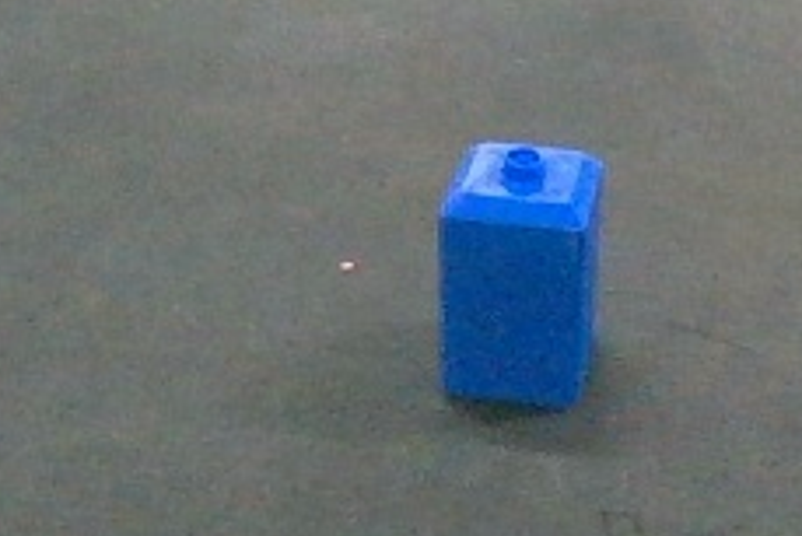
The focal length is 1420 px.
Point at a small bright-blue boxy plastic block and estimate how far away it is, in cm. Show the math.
Location: (516, 232)
Opposite edges: (509, 402), (524, 147)
Size in the image = sqrt((524 - 509)**2 + (402 - 147)**2) = 255 px
True size ~ 8.2 cm
Depth = focal length * true size / size in the image = 1420 * 8.2 / 255 = 45.7 cm
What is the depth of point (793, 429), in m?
0.451
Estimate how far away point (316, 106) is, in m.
0.647
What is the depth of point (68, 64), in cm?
68.0
